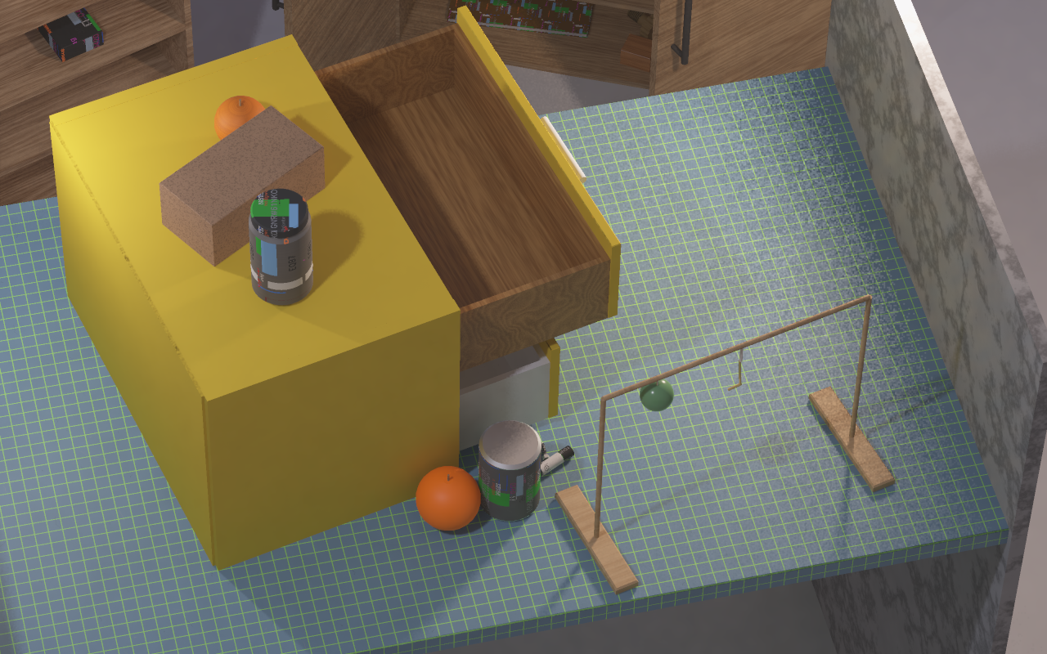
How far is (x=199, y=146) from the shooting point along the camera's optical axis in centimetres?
496.7

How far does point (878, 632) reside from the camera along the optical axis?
578.0 centimetres

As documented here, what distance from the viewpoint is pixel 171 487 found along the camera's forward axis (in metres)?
5.048

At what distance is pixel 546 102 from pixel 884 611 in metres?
1.328

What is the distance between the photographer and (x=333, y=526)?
5.017 m

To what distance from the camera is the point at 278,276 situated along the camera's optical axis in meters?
4.769

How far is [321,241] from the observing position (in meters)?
4.877

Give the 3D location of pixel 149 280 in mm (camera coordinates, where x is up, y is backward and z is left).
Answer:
(53, -4835, 431)

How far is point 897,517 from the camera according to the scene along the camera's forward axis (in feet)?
16.543

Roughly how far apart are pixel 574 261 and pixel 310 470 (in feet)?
1.355

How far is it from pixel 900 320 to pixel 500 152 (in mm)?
547

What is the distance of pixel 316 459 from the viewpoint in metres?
4.901

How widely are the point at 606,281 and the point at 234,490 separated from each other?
504mm

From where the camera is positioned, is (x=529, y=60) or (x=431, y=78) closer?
(x=431, y=78)

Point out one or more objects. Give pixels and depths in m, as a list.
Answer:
- jar (280,247): 4.729 m
- can (510,470): 4.946 m

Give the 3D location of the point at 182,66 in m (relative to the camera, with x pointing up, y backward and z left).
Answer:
(0.393, -6.331, 0.513)

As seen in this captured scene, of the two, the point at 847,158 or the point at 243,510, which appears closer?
the point at 243,510

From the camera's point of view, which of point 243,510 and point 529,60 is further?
point 529,60
